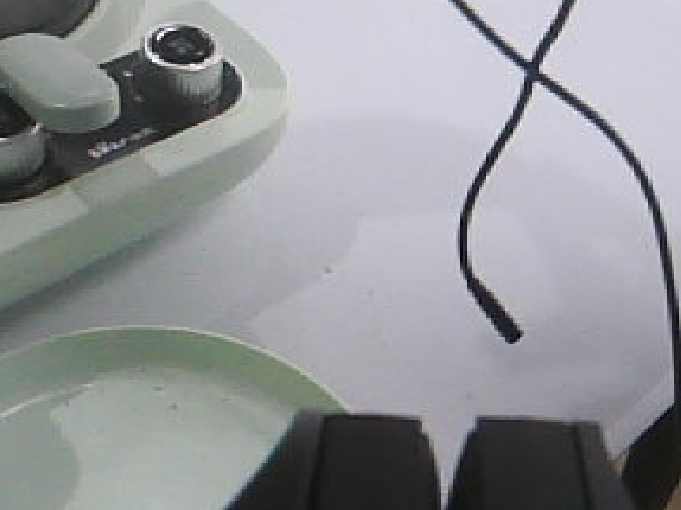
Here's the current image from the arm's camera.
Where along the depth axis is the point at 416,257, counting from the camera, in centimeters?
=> The distance between the lens and the point at 416,257 is 53.5 cm.
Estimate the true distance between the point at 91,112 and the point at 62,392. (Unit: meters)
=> Straight-line distance, the point at 91,112 to the point at 62,392: 0.108 m.
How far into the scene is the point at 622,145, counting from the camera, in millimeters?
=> The point at 622,145 has a depth from the camera of 608 mm.
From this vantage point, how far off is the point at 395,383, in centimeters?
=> Along the camera's viewing axis, the point at 395,383 is 48.4 cm out.
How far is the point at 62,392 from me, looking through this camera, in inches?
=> The point at 62,392 sits 17.7 in from the camera.
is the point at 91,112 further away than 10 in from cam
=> yes
